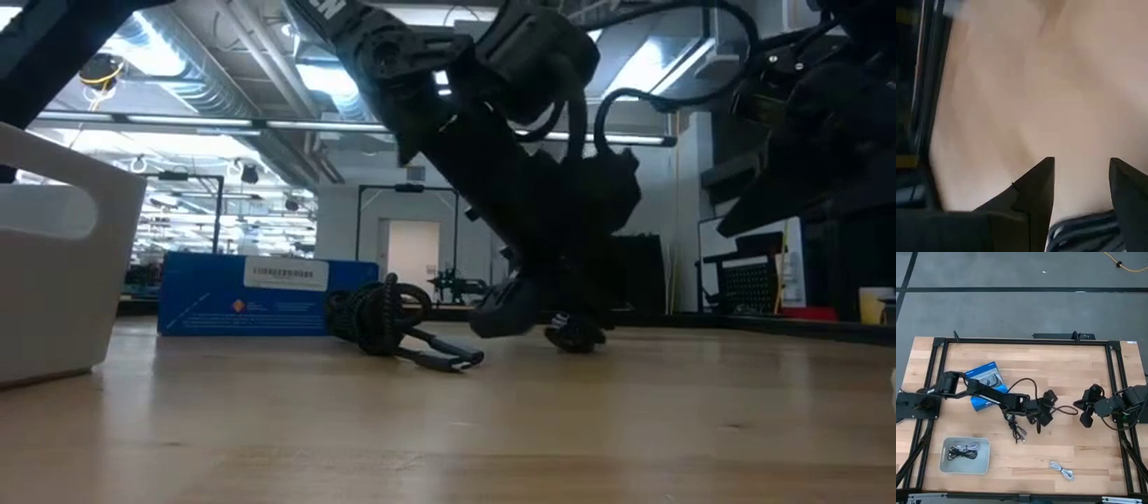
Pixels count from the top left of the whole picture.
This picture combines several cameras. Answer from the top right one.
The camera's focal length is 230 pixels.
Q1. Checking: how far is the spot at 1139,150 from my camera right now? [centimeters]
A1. Roughly 11.2 cm.

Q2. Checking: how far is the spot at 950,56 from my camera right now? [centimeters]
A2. Roughly 38.1 cm.

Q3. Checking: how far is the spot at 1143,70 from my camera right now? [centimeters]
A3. Roughly 10.7 cm.

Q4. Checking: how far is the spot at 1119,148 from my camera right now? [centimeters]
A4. Roughly 12.3 cm.

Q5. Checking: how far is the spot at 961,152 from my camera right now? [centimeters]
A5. Roughly 36.7 cm.

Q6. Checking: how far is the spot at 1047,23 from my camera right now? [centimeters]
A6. Roughly 17.2 cm.

